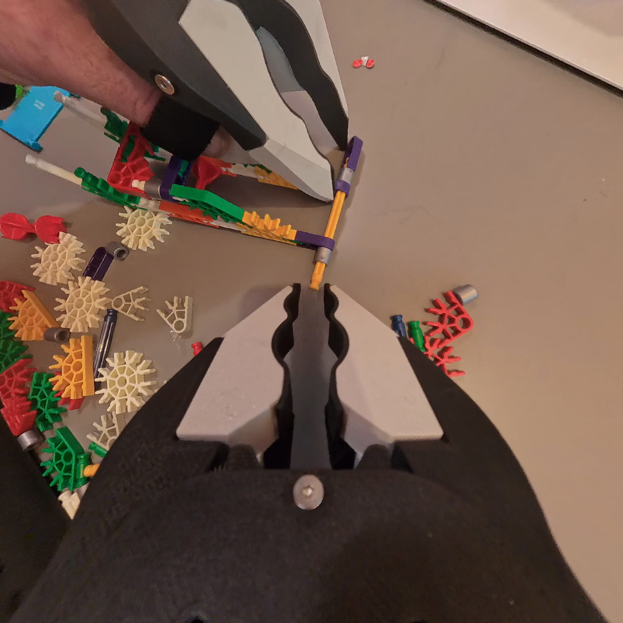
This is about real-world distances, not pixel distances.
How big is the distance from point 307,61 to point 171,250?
133mm

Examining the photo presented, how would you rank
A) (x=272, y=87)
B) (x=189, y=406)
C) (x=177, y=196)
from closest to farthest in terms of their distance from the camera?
(x=189, y=406), (x=272, y=87), (x=177, y=196)

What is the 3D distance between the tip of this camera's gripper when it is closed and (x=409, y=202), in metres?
0.080

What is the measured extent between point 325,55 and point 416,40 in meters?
0.103

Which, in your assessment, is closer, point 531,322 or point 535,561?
point 535,561

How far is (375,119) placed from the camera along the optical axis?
0.174 meters

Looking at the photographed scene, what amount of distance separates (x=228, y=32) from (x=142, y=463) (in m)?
0.131

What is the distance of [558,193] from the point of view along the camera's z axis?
15.1 cm

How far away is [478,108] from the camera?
16.5cm

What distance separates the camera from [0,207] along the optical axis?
203mm

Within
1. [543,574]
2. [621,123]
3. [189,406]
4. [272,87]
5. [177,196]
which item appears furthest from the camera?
[621,123]

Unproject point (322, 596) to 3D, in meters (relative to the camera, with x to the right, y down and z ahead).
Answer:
(0.002, 0.042, 0.038)

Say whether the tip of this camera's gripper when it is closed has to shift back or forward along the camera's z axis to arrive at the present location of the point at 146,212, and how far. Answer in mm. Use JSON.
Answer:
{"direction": "forward", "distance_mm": 25}

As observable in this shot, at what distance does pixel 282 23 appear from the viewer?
11.4 centimetres

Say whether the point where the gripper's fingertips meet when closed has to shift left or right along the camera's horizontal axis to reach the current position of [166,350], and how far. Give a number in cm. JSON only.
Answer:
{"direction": "left", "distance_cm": 9.3}

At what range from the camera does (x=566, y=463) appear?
130 millimetres

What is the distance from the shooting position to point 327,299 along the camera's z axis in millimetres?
125

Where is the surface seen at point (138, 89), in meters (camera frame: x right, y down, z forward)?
(-0.064, -0.083, 0.097)

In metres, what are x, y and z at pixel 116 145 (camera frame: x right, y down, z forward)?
(-0.148, -0.126, 0.198)

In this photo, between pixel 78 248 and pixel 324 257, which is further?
pixel 78 248

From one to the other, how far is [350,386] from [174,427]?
4.7 cm

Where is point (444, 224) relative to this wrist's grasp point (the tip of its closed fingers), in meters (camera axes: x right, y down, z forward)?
(0.080, -0.038, 0.005)

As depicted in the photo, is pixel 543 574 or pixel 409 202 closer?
pixel 543 574

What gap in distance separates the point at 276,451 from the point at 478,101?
9.75 inches

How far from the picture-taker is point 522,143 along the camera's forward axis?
15.8 cm

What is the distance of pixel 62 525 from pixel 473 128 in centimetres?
34.1

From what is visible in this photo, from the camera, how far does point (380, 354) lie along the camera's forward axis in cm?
8.7
